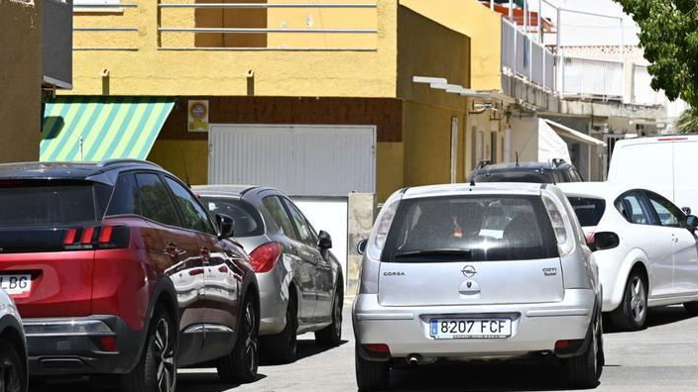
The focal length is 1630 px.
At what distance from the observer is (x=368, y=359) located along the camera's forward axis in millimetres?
11818

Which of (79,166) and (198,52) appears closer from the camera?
(79,166)

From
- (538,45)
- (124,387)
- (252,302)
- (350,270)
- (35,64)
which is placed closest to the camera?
(124,387)

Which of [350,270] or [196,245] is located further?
[350,270]

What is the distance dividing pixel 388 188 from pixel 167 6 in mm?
4986

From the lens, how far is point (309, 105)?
28762 mm

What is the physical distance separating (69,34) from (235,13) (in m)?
11.2

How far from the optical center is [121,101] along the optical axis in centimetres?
2815

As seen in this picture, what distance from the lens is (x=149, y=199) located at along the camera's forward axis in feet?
37.0

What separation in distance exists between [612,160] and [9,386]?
1533cm

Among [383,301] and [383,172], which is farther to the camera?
[383,172]

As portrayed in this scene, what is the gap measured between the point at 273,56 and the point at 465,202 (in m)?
16.2

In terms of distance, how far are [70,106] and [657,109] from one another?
28.4 m

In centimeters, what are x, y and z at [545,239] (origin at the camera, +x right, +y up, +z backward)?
(141, -31, -1167)

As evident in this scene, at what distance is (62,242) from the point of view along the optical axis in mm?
10125

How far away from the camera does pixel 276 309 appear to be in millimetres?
14144

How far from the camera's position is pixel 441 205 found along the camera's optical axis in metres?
11.9

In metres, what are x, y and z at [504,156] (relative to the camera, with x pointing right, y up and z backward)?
(3.99, 1.01, -41.95)

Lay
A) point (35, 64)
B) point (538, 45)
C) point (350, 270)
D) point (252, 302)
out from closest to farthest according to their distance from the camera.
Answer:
point (252, 302) → point (35, 64) → point (350, 270) → point (538, 45)

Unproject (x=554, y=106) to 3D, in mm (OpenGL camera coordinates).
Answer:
(5606, 2445, -44419)

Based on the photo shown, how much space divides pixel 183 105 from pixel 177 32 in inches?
64.2

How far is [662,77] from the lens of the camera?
34.2m

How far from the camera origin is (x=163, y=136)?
2921 centimetres
